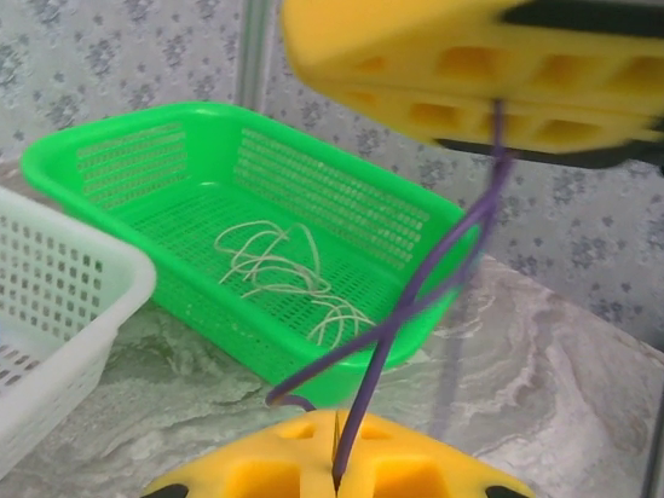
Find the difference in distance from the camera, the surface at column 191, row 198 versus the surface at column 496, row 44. Looks like 49.2 cm.
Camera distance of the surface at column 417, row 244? The depth is 49.3 cm.
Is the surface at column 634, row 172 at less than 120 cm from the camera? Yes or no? yes
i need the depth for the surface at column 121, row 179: About 49.3 cm from the camera.
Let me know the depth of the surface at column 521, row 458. Approximately 36.7 cm.
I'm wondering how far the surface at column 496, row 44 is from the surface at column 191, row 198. Best guess: 52.7 cm.
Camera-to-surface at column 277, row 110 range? Roughly 83.0 cm from the viewpoint.
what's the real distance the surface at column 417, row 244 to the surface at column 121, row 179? I'd say 31.5 cm.
